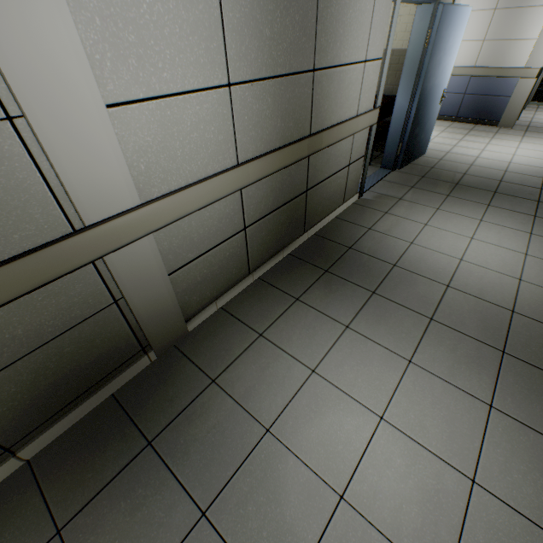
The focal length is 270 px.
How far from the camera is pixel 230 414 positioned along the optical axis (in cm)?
174

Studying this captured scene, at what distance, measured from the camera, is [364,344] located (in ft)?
6.89

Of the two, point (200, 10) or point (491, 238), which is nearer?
point (200, 10)

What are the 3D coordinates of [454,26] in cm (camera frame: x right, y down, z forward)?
(253, -339, 378)

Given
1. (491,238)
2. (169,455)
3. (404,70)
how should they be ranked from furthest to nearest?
(404,70), (491,238), (169,455)

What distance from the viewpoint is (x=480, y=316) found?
2.27 metres

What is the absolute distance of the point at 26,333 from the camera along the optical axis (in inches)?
52.3

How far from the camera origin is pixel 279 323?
228 centimetres

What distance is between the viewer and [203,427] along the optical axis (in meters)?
1.69

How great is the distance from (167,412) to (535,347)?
267 cm

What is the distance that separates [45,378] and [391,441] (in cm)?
198

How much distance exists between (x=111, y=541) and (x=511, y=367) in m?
2.61

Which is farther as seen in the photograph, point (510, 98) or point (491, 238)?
point (510, 98)

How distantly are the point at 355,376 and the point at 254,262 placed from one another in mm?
1314

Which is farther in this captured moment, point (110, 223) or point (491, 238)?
point (491, 238)

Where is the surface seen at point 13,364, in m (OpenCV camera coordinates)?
(-1.27, 0.46, 1.34)

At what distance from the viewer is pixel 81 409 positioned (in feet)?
5.67

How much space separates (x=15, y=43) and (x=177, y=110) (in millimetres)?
655

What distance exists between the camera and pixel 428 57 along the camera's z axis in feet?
12.1

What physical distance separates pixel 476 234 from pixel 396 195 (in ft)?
3.91

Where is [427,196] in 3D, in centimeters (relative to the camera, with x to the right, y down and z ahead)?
(224, -107, 393)

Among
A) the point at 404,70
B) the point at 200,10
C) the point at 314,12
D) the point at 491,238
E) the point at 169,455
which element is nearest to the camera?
the point at 200,10

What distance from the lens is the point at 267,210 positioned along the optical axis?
244 centimetres
